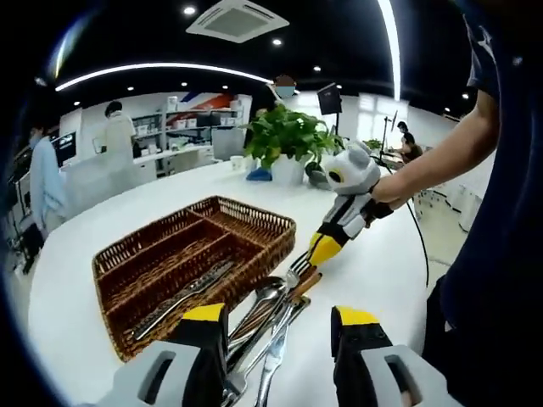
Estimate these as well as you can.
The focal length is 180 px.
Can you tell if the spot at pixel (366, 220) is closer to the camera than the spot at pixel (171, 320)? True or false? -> false
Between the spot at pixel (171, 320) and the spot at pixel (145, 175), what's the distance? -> approximately 113.7 inches
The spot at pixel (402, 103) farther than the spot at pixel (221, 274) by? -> approximately 121.3 inches
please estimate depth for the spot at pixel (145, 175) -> approximately 84.6 inches
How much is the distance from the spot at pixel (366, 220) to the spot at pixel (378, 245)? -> approximately 5.7 inches
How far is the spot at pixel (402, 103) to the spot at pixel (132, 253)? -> approximately 228.7 inches
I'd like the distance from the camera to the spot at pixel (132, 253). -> approximately 10.8 inches
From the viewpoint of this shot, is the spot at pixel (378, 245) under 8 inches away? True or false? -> false
